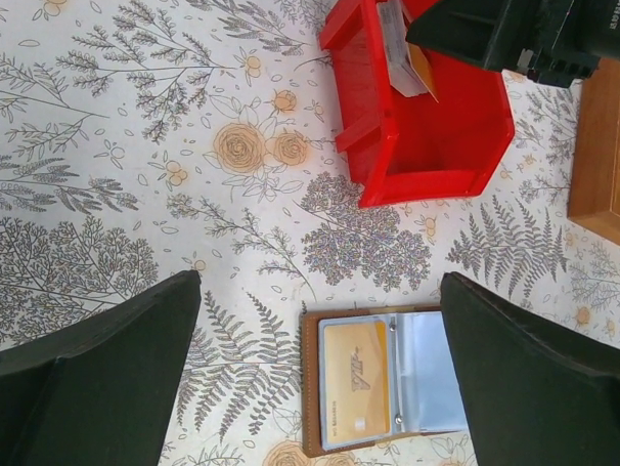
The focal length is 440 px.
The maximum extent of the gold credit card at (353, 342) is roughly 86mm.
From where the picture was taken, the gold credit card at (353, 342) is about 337mm away.
